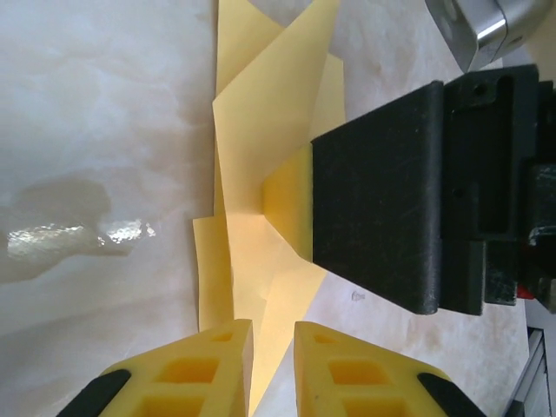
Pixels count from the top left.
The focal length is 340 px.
how should u move the fingers to reach the paper near 281,97 (side, height, depth)
Give it in centimeters. Return JSON. Use signs: + is right and up and forward.
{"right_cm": 0.3, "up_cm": 4.9, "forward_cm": 10.4}
